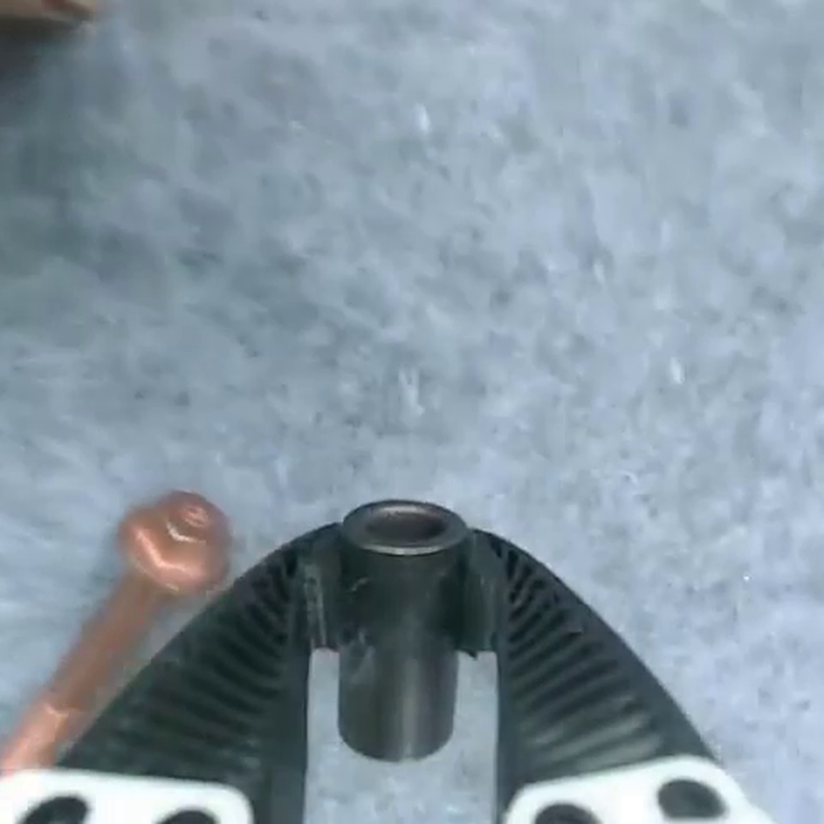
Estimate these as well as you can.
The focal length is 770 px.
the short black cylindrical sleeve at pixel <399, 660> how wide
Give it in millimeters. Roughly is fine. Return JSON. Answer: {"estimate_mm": 18}
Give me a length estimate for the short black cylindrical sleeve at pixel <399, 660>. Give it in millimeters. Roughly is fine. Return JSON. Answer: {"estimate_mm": 40}
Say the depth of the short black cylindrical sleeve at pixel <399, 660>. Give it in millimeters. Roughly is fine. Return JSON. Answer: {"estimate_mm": 116}
